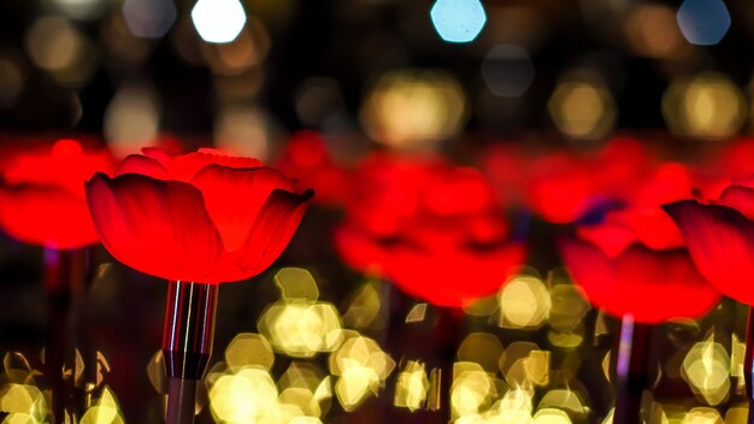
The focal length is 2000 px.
The red flower at [195, 215] sits 104 centimeters from the camera.
The spot at [608, 248] has a depth from the camera of 114 centimeters.
Of the pair the spot at [310, 319] and the spot at [620, 264], the one farther out is the spot at [310, 319].
In this image, the depth of the spot at [195, 241] is roughly 104 centimeters.
Taking depth into account, the red flower at [195, 215] and the spot at [608, 248] are 25 centimeters apart.
